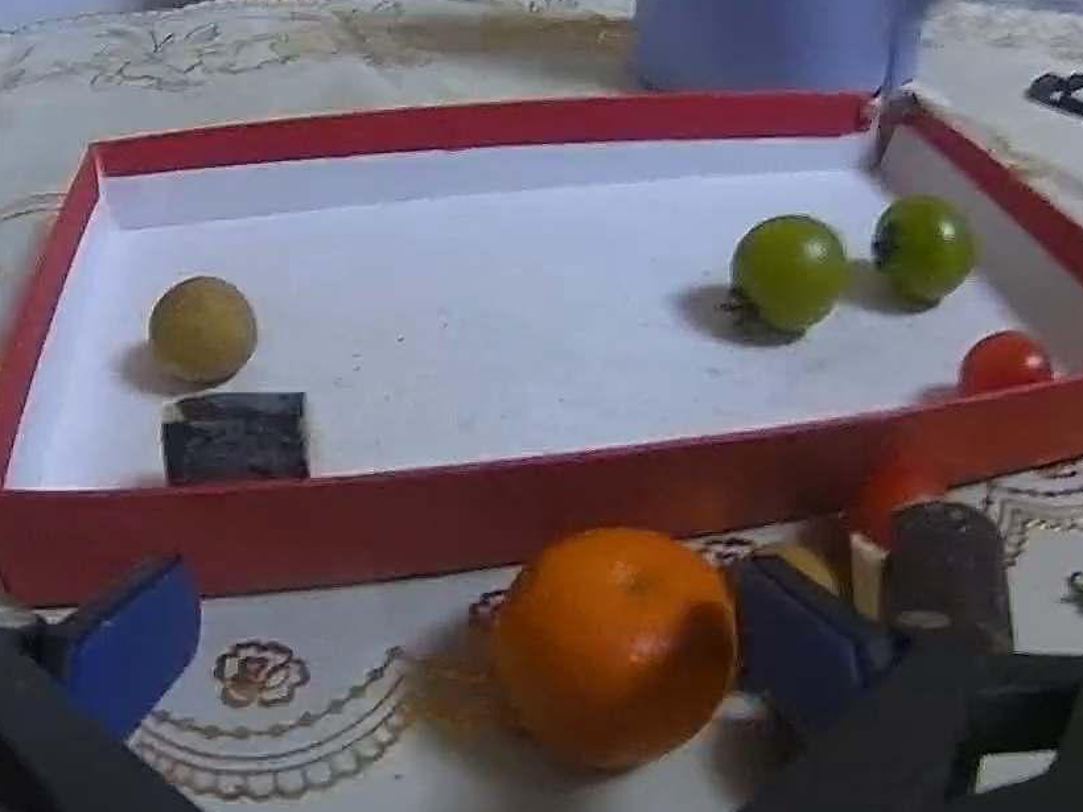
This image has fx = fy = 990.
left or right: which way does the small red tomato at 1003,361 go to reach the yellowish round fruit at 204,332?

left

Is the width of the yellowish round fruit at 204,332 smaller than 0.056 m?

yes

